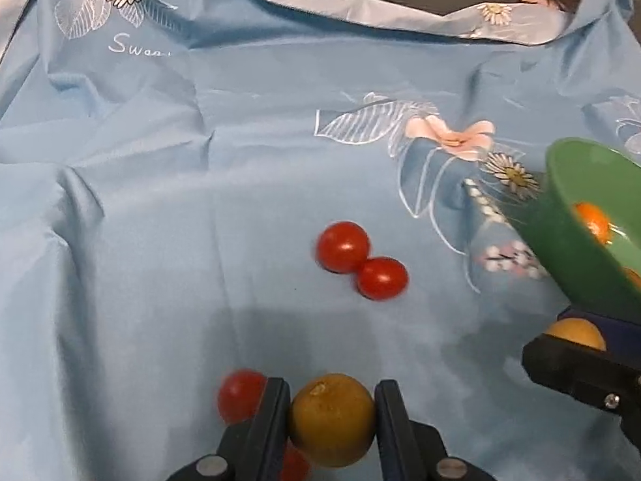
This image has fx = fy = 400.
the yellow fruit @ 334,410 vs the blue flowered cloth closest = The yellow fruit.
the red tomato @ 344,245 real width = 3.2 cm.
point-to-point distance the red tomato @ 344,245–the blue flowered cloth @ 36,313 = 17.9 cm.
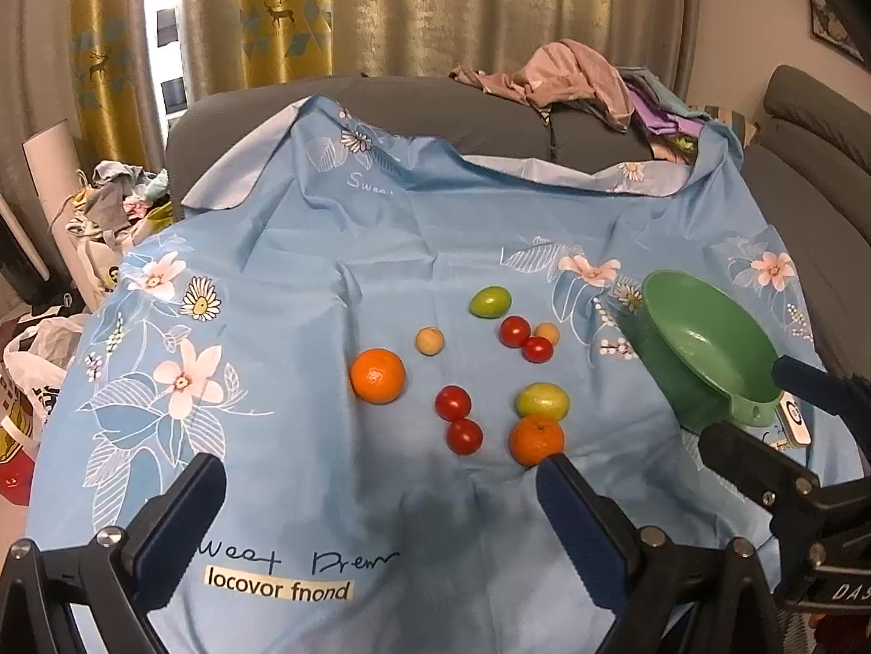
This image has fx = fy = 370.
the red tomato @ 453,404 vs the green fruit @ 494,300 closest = The red tomato.
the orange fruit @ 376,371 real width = 4.5 cm.
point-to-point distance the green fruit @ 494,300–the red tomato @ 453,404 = 14.0 cm.
